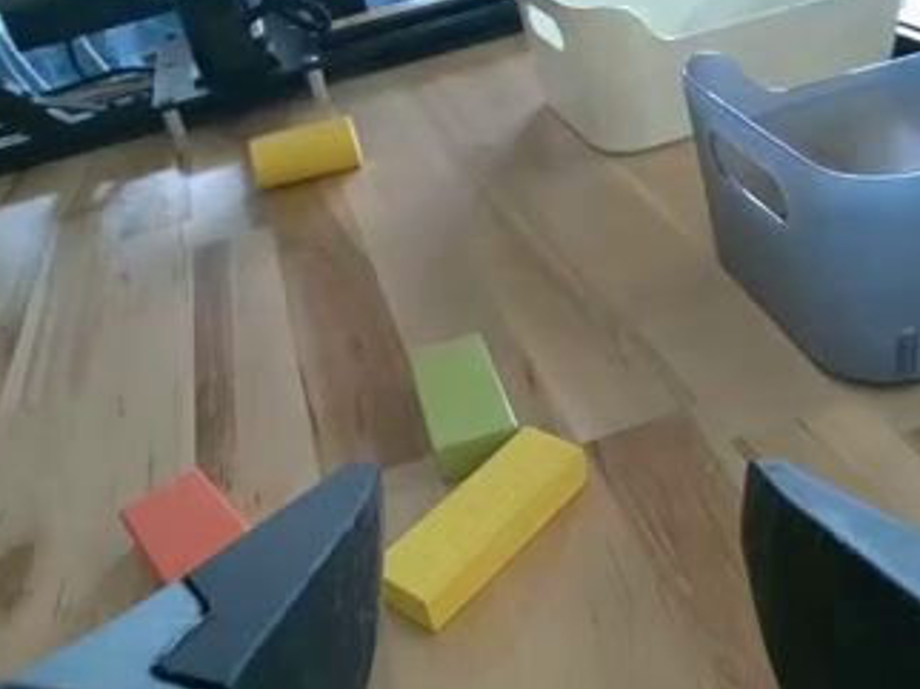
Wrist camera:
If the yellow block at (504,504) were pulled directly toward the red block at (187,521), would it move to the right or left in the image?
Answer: Left
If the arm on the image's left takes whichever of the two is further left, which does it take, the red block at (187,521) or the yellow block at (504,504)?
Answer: The red block
